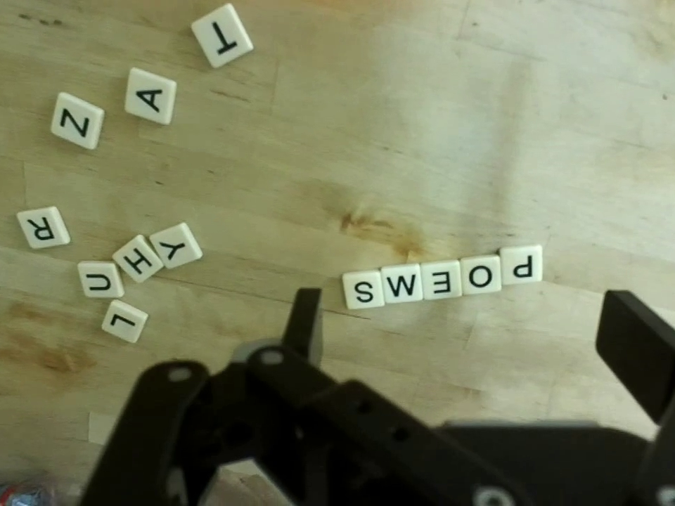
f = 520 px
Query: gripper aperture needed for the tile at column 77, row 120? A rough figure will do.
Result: Something like 2 cm.
